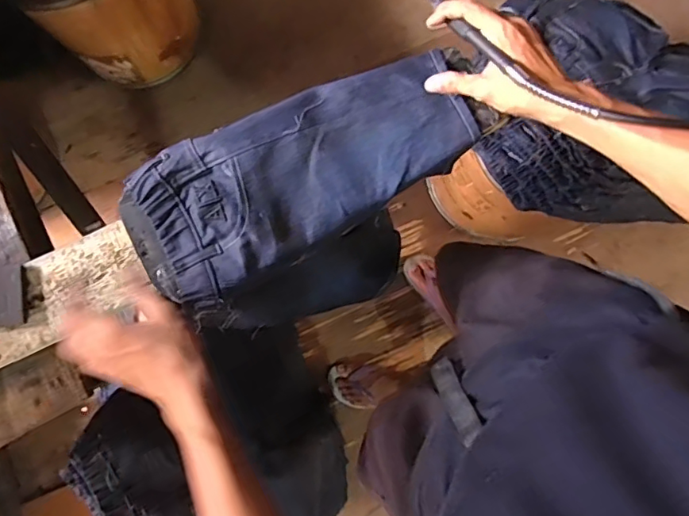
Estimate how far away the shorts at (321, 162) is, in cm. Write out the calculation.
Endpoints: (139, 258), (460, 98)
Actual size ≈ 40.3 cm
Size in the image = √((460 − 139)² + (258 − 98)²) = 359 px
Focal length ≈ 540 px
Distance from the camera = focal length × actual size / size in the image = 540 × 40.3 / 359 = 60.6 cm
